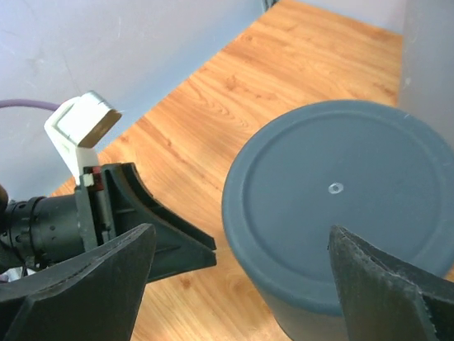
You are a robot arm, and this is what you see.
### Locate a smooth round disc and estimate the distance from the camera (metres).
347,206, 0.201 m

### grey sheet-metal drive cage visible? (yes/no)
no

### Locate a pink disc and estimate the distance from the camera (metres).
can't see any pink disc

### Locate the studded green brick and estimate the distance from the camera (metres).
studded green brick not visible

